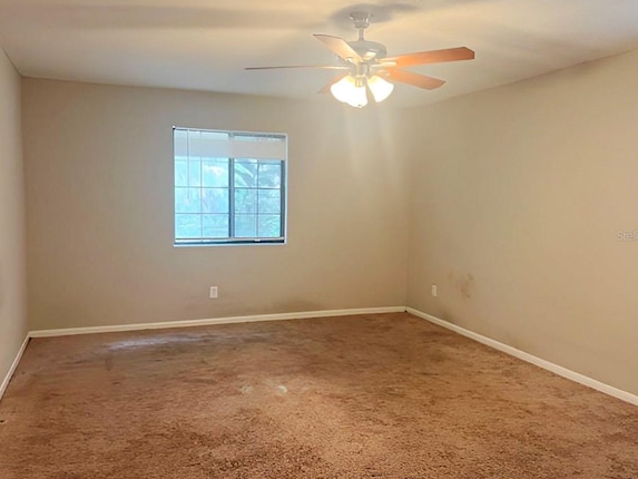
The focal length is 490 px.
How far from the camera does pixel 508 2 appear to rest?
2399mm

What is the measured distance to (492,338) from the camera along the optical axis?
14.2 ft

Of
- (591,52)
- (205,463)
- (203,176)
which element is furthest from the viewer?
(203,176)

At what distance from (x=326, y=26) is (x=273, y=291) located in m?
2.95

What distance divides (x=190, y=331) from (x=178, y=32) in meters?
2.71

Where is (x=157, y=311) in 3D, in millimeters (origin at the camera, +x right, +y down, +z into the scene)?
(-1552, 690, 4689)

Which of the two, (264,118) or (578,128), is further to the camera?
(264,118)

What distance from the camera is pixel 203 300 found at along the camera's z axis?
4.84 metres

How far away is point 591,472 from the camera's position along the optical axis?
2.36 meters

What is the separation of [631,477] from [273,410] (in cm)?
186

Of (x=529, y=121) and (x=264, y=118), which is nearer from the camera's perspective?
(x=529, y=121)

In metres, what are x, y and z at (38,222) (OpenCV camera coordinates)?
(-2.47, -0.15, 4.28)

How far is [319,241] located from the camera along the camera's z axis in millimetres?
5192

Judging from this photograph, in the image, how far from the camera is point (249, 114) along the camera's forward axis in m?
4.82

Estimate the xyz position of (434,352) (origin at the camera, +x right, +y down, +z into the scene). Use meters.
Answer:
(0.97, 0.95, 4.12)

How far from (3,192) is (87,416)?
64.8 inches

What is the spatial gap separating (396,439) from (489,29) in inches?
92.2

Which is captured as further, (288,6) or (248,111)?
(248,111)

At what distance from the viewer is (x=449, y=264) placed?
4.90m

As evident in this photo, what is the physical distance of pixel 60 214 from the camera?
14.2 feet

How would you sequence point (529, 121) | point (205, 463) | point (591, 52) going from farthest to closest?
1. point (529, 121)
2. point (591, 52)
3. point (205, 463)

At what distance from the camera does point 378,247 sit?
5432mm

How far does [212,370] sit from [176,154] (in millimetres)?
2147
